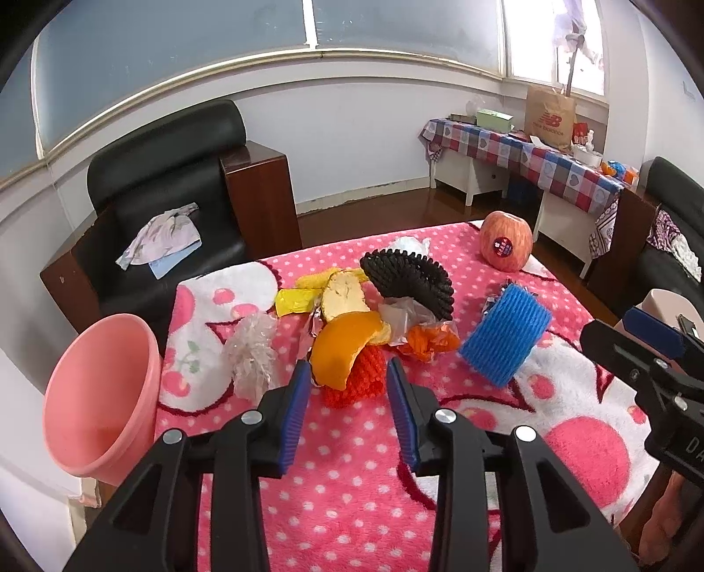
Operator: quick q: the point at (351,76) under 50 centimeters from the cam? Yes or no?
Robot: no
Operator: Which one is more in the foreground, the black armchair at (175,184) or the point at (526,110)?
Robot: the black armchair at (175,184)
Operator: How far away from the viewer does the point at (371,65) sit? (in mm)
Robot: 1103 millimeters
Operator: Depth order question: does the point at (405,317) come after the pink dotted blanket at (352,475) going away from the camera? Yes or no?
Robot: yes
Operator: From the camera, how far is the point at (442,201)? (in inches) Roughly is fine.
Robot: 66 inches
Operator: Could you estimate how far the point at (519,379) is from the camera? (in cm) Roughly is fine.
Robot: 21 centimeters
